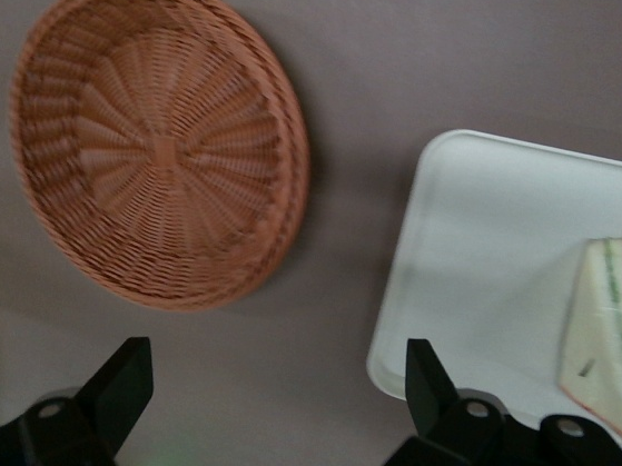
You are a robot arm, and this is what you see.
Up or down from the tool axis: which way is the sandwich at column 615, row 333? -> down
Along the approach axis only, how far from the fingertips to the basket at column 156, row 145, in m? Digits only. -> 0.263
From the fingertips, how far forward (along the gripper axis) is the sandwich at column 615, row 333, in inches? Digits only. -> 5.3
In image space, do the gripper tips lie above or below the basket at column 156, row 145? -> below
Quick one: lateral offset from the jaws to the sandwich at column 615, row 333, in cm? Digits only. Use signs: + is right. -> 23.0
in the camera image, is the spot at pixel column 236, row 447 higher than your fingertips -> no
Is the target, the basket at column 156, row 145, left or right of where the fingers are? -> left
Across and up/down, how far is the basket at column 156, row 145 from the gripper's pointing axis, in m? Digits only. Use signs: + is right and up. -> -0.138, 0.067
